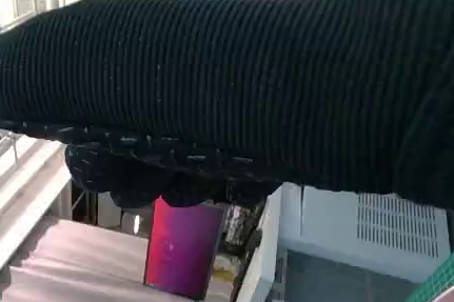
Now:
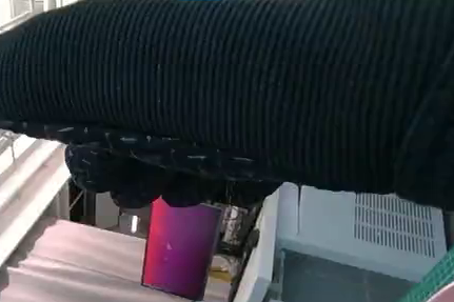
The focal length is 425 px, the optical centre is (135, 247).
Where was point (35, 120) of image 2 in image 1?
on the gripper
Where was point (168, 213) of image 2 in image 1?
[169, 213]
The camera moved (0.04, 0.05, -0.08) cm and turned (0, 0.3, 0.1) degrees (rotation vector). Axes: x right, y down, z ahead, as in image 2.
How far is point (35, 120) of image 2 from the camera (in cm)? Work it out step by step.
Match in image 1: it moves with the camera, so can't triangulate
Depth ~ 7.9 cm
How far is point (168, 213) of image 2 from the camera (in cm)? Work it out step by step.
Match in image 1: (169, 213)
Lens distortion: small
Without the rotation = (169, 213) rotated by (0, -0.3, -0.1) degrees = (167, 213)
Disparity in x = 167 - 168 = -1 px, too small to triangulate
Depth ~ 110.4 cm
